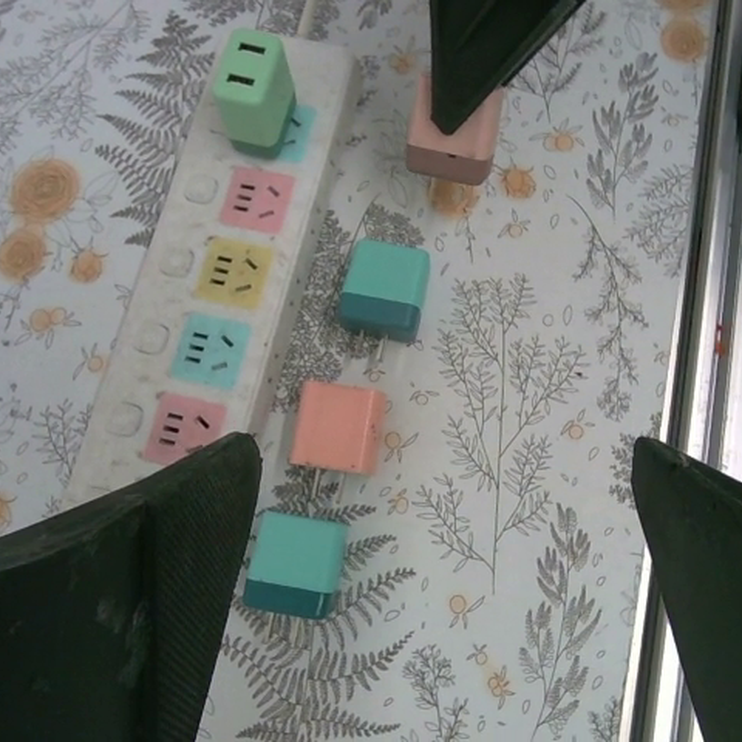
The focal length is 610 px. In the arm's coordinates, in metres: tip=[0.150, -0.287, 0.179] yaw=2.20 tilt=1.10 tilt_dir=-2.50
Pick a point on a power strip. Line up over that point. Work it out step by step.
Power strip: pixel (204, 331)
Spot straight below the gripper: (453, 483)
Error right in the image ≈ -0.124 m
Error up in the image ≈ 0.073 m
Image right, in the arm's axes = (cos(yaw), sin(yaw)) = (cos(2.20), sin(2.20)) = (-0.589, 0.808)
Image up, in the arm's axes = (-sin(yaw), cos(yaw)) = (-0.808, -0.589)
Move = error right × image right + error up × image up = -0.124 × (-0.589, 0.808) + 0.073 × (-0.808, -0.589) = (0.014, -0.143) m
Goal = tip + move = (0.150, -0.287) + (0.014, -0.143) = (0.164, -0.430) m
Length of the move = √(0.014² + (-0.143)²) = 0.144 m
Lined up to begin with (within 0.02 m)? 0.144 ≥ 0.02, so no
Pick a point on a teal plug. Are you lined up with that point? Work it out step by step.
Teal plug: pixel (252, 85)
Spot straight below the gripper: (453, 483)
Error right in the image ≈ -0.092 m
Error up in the image ≈ 0.177 m
Image right, in the arm's axes = (cos(yaw), sin(yaw)) = (cos(2.20), sin(2.20)) = (-0.589, 0.808)
Image up, in the arm's axes = (-sin(yaw), cos(yaw)) = (-0.808, -0.589)
Move = error right × image right + error up × image up = -0.092 × (-0.589, 0.808) + 0.177 × (-0.808, -0.589) = (-0.089, -0.179) m
Goal = tip + move = (0.150, -0.287) + (-0.089, -0.179) = (0.061, -0.466) m
Length of the move = √((-0.089)² + (-0.179)²) = 0.200 m
Lined up (within 0.02 m)? 0.200 ≥ 0.02, so no
